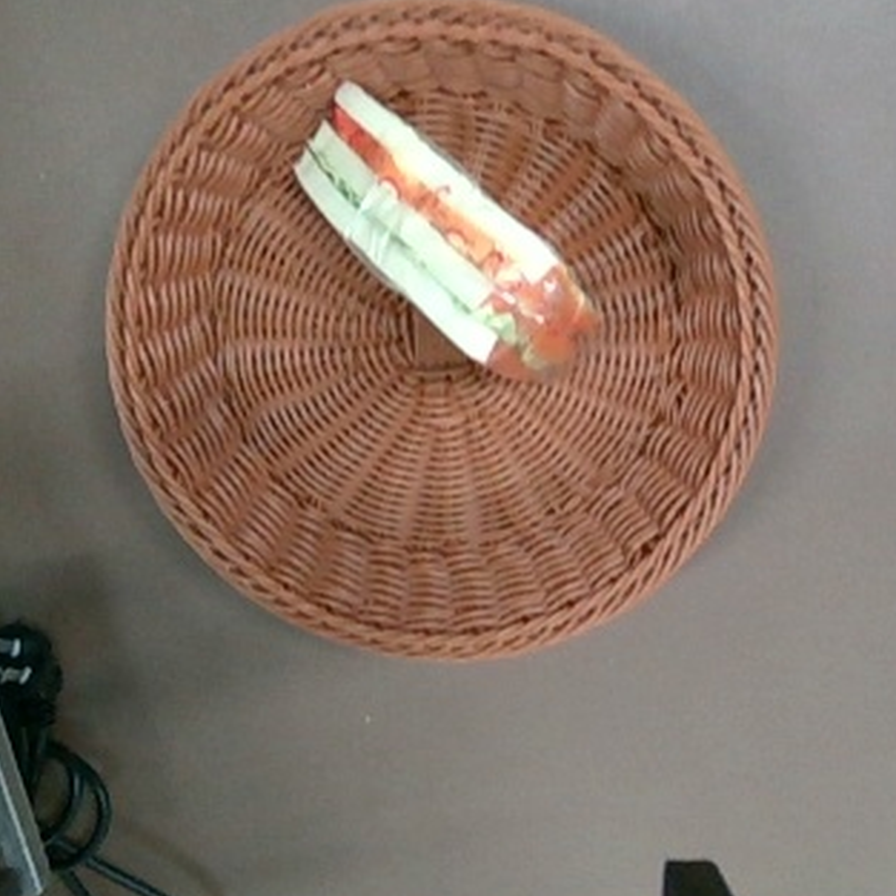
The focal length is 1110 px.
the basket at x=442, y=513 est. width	29.5 centimetres
